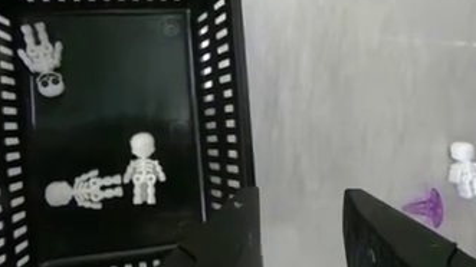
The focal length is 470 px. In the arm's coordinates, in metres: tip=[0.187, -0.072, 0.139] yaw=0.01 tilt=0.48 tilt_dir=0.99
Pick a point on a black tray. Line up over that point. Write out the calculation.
Black tray: pixel (214, 81)
Spot straight below the gripper: (210, 178)
Offset right in the picture ≈ -0.001 m
Offset up in the picture ≈ 0.047 m
Picture right, in the arm's axes = (cos(yaw), sin(yaw)) = (cos(0.01), sin(0.01)) = (1.000, 0.010)
Picture up, in the arm's axes = (-sin(yaw), cos(yaw)) = (-0.010, 1.000)
Move = offset right * picture right + offset up * picture up = -0.001 * (1.000, 0.010) + 0.047 * (-0.010, 1.000) = (-0.001, 0.047) m
New position = tip + move = (0.187, -0.072) + (-0.001, 0.047) = (0.186, -0.025) m
Length of the move = sqrt((-0.001)^2 + 0.047^2) = 0.047 m
Already lined up (within 0.02 m)? 0.047 >= 0.02, so no
